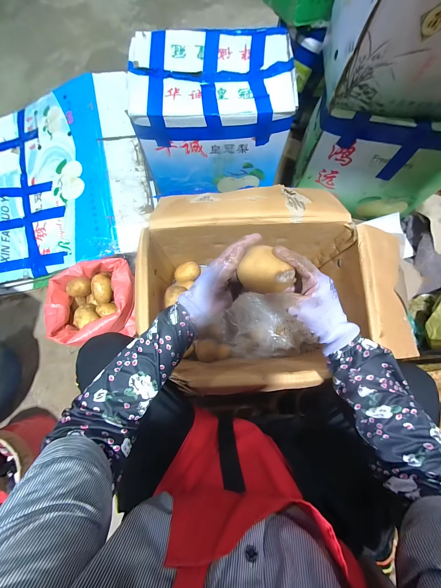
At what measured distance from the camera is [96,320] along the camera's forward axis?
2.163 feet

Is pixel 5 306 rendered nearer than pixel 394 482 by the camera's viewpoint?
No

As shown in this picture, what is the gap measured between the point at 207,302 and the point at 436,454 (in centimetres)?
33.8

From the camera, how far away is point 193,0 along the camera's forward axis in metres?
1.165

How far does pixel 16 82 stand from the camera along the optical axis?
1.037 metres

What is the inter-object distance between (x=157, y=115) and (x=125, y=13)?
3.789 feet

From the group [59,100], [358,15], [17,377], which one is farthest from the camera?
[59,100]

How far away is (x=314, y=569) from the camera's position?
202mm

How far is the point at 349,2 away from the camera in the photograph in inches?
18.19

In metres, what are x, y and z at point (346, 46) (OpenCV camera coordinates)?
(0.278, -0.547, 0.484)

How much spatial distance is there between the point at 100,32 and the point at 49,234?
3.534ft

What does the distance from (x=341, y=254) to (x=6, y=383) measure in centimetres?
103.4

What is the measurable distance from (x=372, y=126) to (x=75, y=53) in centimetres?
137.0

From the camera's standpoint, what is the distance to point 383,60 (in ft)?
1.515

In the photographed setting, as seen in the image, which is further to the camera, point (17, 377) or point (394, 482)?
point (17, 377)

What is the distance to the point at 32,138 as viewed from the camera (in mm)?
846

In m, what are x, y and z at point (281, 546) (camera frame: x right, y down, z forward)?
(0.060, 0.251, 0.218)

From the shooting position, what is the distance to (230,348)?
2.162 ft

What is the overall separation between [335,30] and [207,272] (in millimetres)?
691

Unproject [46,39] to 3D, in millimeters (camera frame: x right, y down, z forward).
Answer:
(-850, -1241, 1071)

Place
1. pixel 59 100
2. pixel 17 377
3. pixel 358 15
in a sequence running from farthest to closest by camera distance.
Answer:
pixel 59 100
pixel 17 377
pixel 358 15

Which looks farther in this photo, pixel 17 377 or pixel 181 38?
pixel 17 377

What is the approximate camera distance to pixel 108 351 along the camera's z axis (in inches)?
16.67
